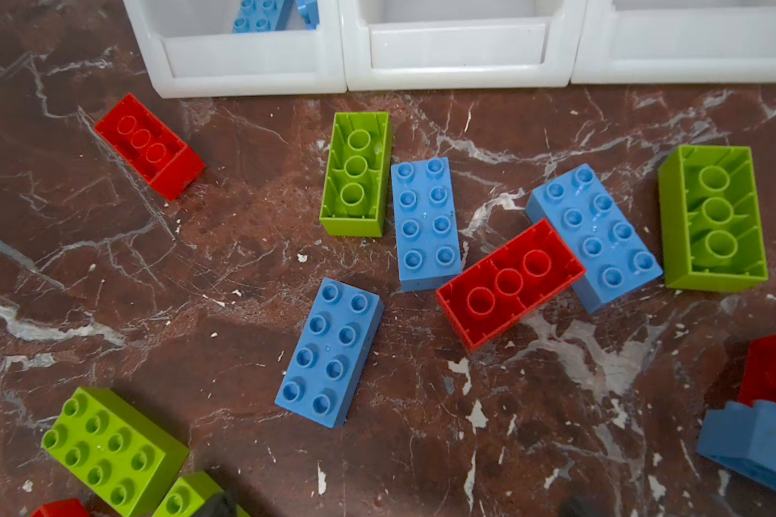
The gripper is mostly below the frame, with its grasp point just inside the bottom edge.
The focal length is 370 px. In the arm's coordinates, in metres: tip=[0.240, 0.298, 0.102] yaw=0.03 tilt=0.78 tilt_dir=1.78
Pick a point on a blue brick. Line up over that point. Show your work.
Blue brick: pixel (573, 201)
Spot straight below the gripper: (421, 468)
Gap right in the image ≈ 0.083 m
Gap up in the image ≈ 0.120 m
Image right, in the arm's axes = (cos(yaw), sin(yaw)) = (cos(0.03), sin(0.03)) = (1.000, 0.030)
Image up, in the arm's axes = (-sin(yaw), cos(yaw)) = (-0.030, 1.000)
Move = gap right × image right + gap up × image up = 0.083 × (1.000, 0.030) + 0.120 × (-0.030, 1.000) = (0.079, 0.122) m
Goal = tip + move = (0.240, 0.298) + (0.079, 0.122) = (0.319, 0.420) m
Length of the move = √(0.079² + 0.122²) = 0.145 m
Lined up before moving (within 0.02 m)? 0.145 ≥ 0.02, so no
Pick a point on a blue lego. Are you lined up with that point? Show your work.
Blue lego: pixel (422, 187)
Spot straight below the gripper: (421, 468)
Gap right in the image ≈ 0.007 m
Gap up in the image ≈ 0.133 m
Image right, in the arm's axes = (cos(yaw), sin(yaw)) = (cos(0.03), sin(0.03)) = (1.000, 0.030)
Image up, in the arm's axes = (-sin(yaw), cos(yaw)) = (-0.030, 1.000)
Move = gap right × image right + gap up × image up = 0.007 × (1.000, 0.030) + 0.133 × (-0.030, 1.000) = (0.003, 0.133) m
Goal = tip + move = (0.240, 0.298) + (0.003, 0.133) = (0.243, 0.431) m
Length of the move = √(0.003² + 0.133²) = 0.133 m
Lined up (within 0.02 m)? 0.133 ≥ 0.02, so no
